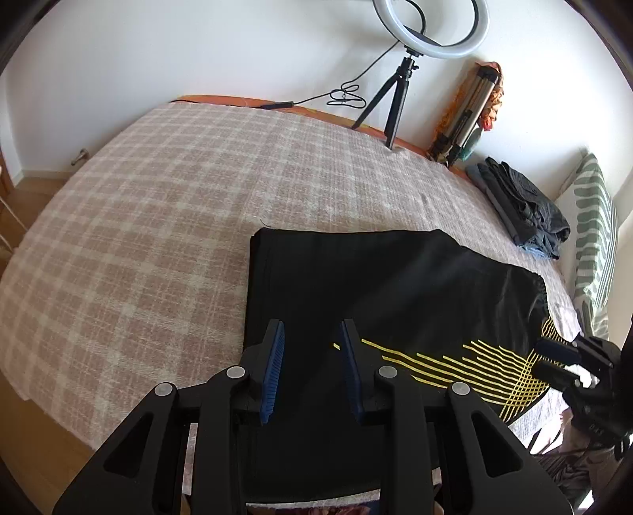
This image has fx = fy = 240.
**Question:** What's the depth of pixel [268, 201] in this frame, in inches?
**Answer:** Approx. 9.8 inches.

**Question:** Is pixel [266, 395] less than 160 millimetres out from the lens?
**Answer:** Yes.

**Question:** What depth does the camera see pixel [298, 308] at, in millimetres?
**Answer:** Approx. 180 millimetres.

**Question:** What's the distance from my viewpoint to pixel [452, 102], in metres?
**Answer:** Approx. 0.418 metres.

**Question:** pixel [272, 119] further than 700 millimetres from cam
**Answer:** No.

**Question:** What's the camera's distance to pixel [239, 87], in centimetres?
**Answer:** Approx. 44.6 centimetres.

